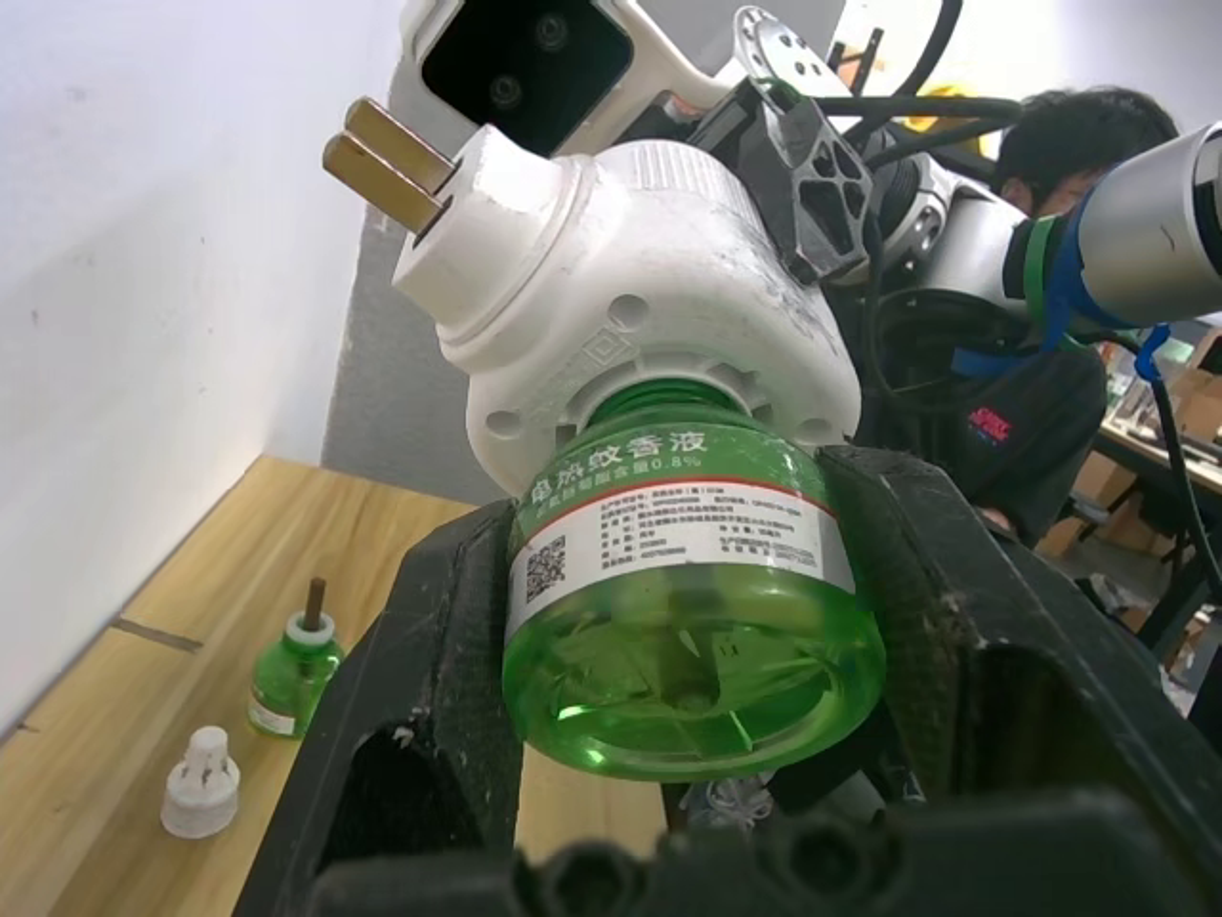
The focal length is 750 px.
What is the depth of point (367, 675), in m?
0.07
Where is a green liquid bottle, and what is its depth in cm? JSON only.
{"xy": [688, 574], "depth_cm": 7.1}
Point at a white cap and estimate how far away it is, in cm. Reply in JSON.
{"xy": [201, 784], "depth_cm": 27.3}
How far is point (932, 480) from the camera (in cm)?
8.2
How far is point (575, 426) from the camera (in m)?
0.11
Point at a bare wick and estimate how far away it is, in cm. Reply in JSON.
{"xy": [316, 604], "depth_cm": 33.2}
